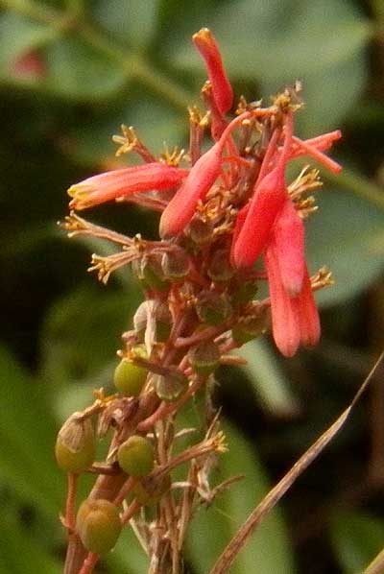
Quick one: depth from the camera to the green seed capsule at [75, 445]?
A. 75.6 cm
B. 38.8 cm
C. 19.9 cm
B
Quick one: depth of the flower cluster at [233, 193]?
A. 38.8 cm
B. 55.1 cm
A
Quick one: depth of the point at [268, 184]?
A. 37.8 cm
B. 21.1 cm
A
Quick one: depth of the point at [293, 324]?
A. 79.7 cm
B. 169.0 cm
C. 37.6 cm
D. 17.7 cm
C
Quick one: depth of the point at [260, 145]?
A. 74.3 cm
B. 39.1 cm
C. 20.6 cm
B
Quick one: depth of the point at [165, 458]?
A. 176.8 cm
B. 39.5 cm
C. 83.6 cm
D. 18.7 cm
B
